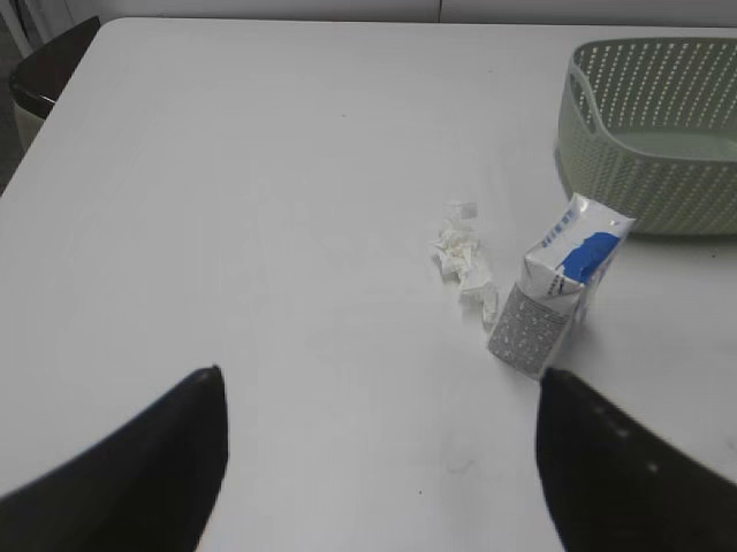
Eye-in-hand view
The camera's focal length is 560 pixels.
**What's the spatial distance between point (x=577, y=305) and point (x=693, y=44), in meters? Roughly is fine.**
That's roughly 0.30 m.

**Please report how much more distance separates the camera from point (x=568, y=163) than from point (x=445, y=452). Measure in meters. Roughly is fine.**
by 0.13 m

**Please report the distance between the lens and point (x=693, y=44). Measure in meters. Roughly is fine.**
0.47 m, roughly.

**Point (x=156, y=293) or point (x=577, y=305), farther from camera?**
Point (x=156, y=293) is farther.

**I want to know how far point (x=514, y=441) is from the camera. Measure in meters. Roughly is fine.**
Estimated at 0.35 m.

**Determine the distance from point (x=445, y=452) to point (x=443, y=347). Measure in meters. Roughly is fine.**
It comes to 0.07 m.

